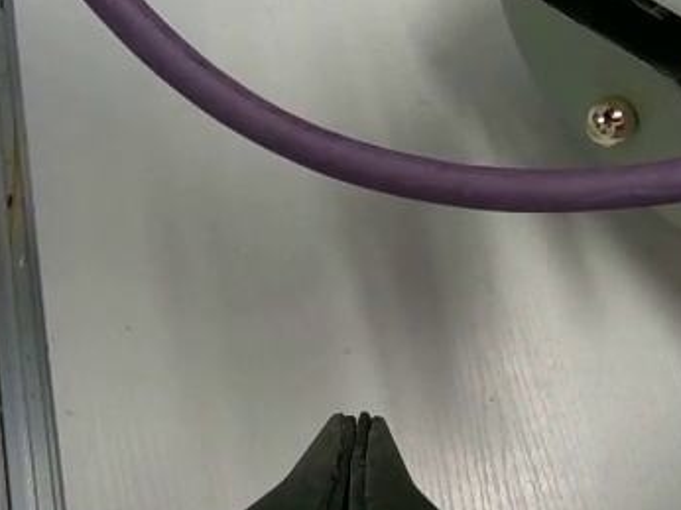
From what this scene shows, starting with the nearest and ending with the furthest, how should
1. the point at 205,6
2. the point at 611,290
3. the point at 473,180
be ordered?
the point at 473,180
the point at 611,290
the point at 205,6

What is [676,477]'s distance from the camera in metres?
0.344

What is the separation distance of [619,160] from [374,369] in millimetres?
153

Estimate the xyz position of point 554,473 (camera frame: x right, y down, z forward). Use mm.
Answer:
(99, 101, 343)

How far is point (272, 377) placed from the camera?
0.357 m

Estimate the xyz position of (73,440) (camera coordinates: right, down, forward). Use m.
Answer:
(-0.118, 0.082, 0.342)

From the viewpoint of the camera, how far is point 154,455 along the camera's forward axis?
0.340 meters

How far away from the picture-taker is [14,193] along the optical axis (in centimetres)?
39.0

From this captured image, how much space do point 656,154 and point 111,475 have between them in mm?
283

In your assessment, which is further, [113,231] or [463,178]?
[113,231]

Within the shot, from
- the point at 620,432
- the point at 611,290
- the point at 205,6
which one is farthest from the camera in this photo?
the point at 205,6

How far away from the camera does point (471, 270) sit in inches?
15.08

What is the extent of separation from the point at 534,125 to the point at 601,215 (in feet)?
0.199

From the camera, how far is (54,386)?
352 millimetres

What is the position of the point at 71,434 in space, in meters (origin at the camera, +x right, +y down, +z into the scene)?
(-0.119, 0.080, 0.344)

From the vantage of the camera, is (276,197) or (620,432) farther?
(276,197)

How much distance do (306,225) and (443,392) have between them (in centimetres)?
10.7

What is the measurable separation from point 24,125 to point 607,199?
35.0cm

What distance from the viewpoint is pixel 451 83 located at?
0.428m

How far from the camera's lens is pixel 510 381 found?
360 mm

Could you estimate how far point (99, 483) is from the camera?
1.098ft

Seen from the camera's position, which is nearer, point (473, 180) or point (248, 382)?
point (473, 180)

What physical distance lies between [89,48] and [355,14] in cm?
14.2
